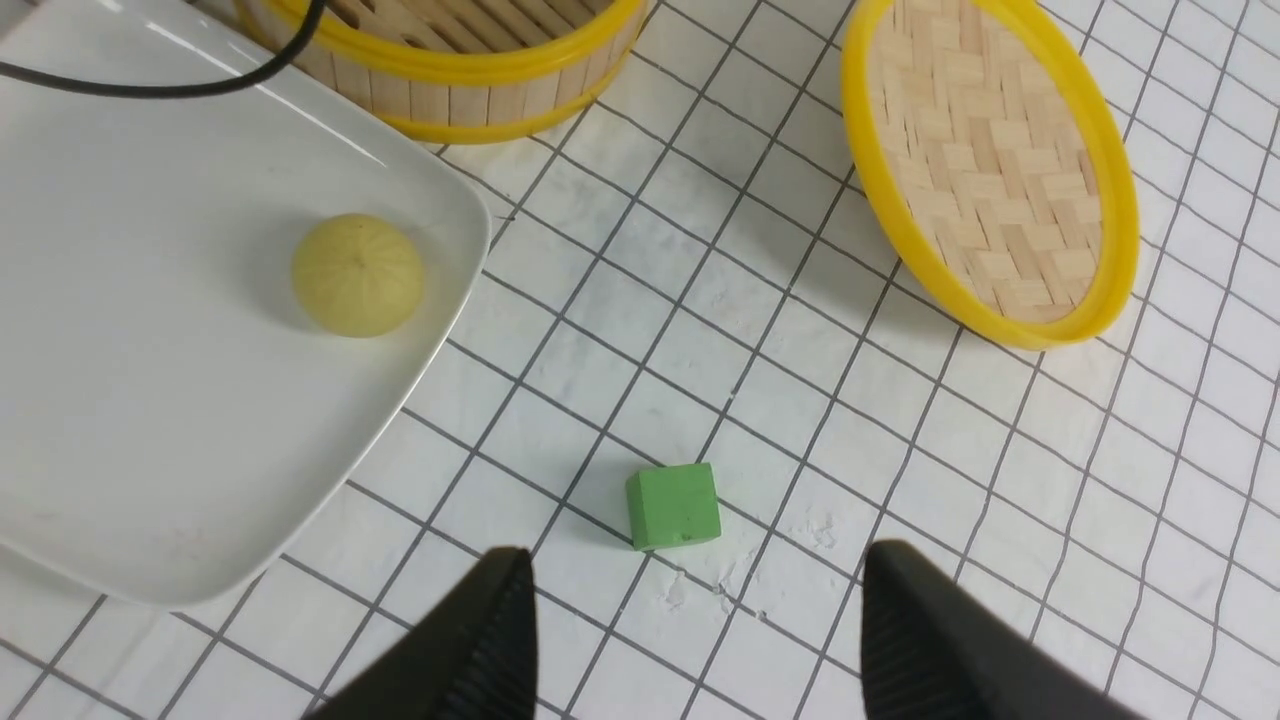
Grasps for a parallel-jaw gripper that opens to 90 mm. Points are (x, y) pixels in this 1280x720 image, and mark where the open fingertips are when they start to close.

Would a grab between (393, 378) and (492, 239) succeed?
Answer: No

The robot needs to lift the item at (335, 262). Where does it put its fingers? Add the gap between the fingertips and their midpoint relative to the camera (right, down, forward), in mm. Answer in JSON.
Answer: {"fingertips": [[271, 296], [446, 275]], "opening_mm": 78, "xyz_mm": [-139, -43, 426]}

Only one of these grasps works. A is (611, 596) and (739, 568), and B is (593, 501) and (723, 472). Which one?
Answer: B

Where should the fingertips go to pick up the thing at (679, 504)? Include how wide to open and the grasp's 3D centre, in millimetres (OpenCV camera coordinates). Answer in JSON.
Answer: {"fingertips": [[606, 519], [721, 507]], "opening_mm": 57, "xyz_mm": [3, 65, 430]}

